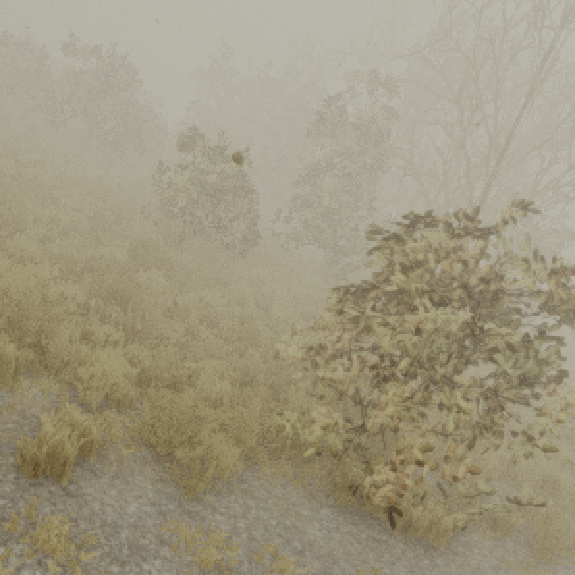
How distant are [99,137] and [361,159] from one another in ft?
34.7

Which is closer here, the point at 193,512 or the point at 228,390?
the point at 193,512

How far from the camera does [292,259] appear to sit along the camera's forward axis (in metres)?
16.5

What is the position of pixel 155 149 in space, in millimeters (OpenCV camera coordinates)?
(-5823, -5901, 26626)

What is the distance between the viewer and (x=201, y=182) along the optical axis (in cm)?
1342

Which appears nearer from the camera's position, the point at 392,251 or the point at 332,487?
the point at 332,487

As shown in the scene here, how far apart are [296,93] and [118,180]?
12669mm

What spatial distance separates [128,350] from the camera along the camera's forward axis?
734cm

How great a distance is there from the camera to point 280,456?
675 cm

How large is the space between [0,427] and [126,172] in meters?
15.1

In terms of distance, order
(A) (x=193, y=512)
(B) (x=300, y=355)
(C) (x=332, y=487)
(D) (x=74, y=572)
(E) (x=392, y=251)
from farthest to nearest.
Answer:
(B) (x=300, y=355), (E) (x=392, y=251), (C) (x=332, y=487), (A) (x=193, y=512), (D) (x=74, y=572)

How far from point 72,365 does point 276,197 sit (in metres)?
22.0

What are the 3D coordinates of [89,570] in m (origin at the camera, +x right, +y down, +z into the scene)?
(-1.37, 1.94, 4.01)

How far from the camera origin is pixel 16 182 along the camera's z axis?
38.8ft

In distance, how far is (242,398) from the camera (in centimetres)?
698

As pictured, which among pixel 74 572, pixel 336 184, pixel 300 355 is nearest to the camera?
pixel 74 572

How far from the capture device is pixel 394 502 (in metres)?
5.60

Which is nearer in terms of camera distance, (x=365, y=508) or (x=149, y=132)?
(x=365, y=508)

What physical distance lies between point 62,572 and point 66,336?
3.23m

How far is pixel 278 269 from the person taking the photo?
14.0m

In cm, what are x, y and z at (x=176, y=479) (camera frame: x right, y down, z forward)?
(-103, 176, 546)

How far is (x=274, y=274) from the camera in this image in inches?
526

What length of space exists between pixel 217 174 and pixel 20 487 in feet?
32.5
